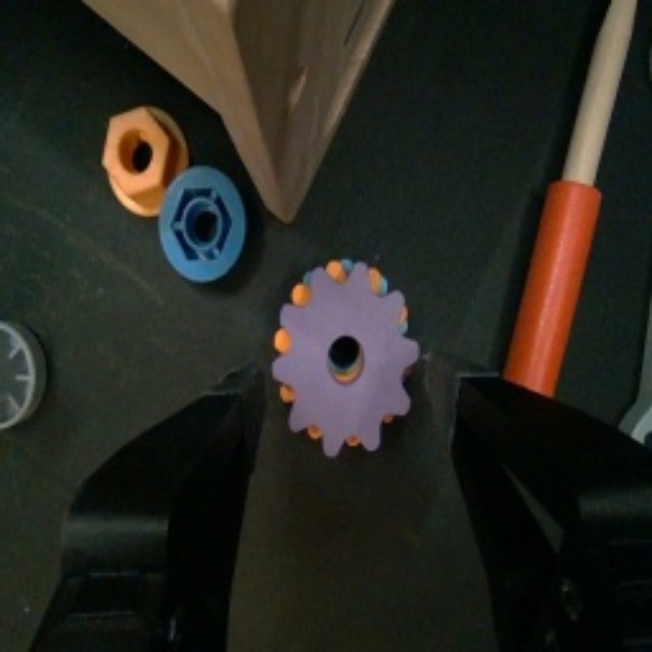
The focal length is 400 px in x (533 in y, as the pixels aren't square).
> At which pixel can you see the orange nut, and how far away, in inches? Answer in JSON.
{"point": [143, 154], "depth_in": 6.5}
